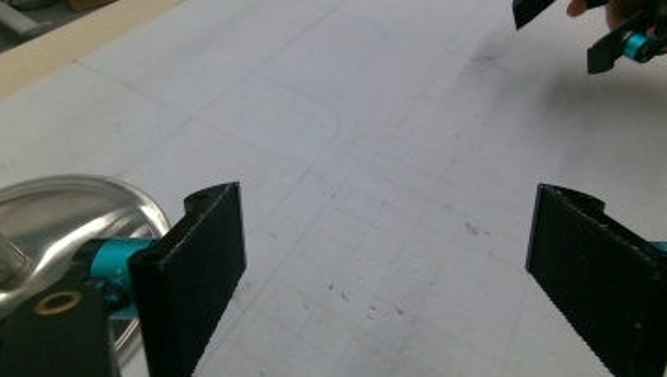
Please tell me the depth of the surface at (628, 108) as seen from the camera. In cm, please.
33.6 centimeters
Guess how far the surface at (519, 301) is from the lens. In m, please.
0.219 meters
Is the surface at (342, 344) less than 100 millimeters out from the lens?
No
